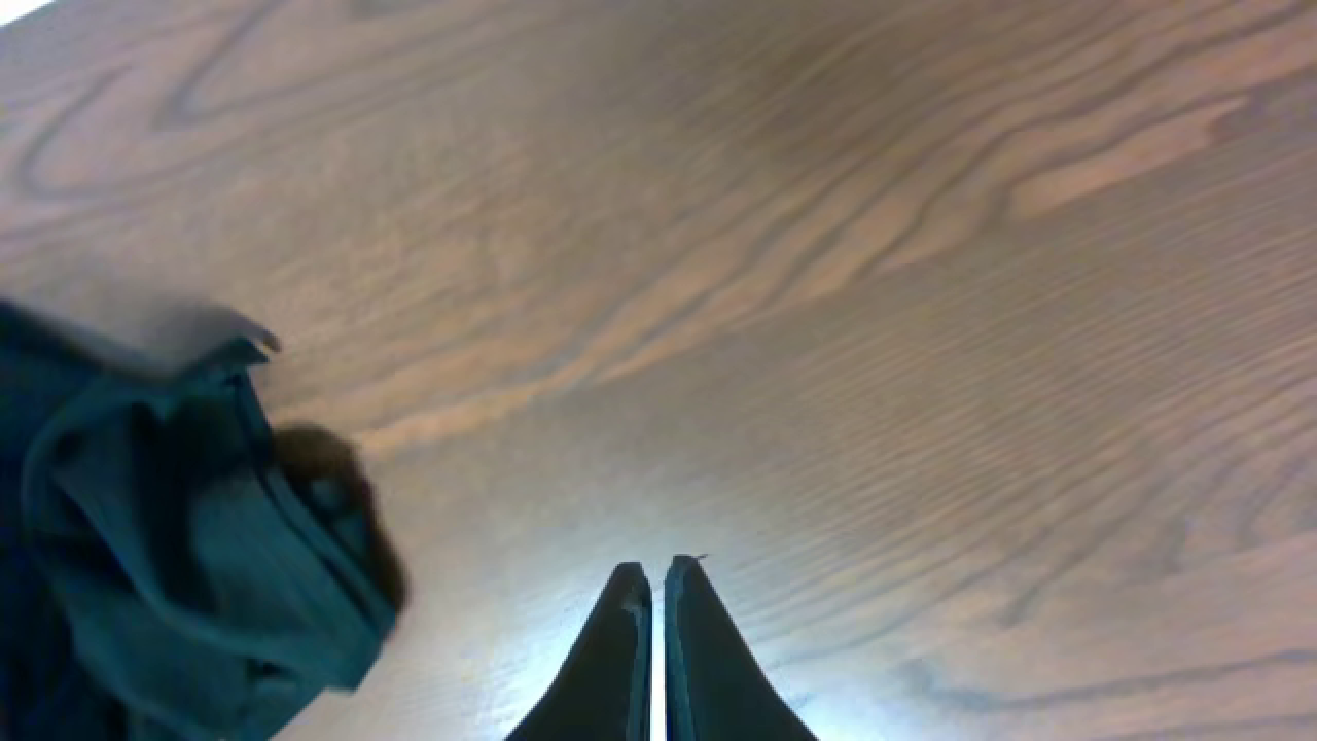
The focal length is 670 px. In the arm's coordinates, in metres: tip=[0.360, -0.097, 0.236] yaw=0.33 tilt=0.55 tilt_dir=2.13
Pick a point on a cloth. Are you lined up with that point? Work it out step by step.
Cloth: pixel (194, 610)
Spot straight below the gripper: (720, 487)
Gap right in the picture ≈ -0.270 m
Gap up in the picture ≈ -0.067 m
Picture right, in the arm's axes = (cos(yaw), sin(yaw)) = (cos(0.33), sin(0.33)) = (0.946, 0.324)
Picture up, in the arm's axes = (-sin(yaw), cos(yaw)) = (-0.324, 0.946)
Move = gap right × picture right + gap up × picture up = -0.270 × (0.946, 0.324) + (-0.067) × (-0.324, 0.946) = (-0.234, -0.151) m
Goal = tip + move = (0.360, -0.097) + (-0.234, -0.151) = (0.126, -0.248) m
Distance to move = √((-0.234)² + (-0.151)²) = 0.278 m
Lined up (within 0.02 m)? 0.278 ≥ 0.02, so no
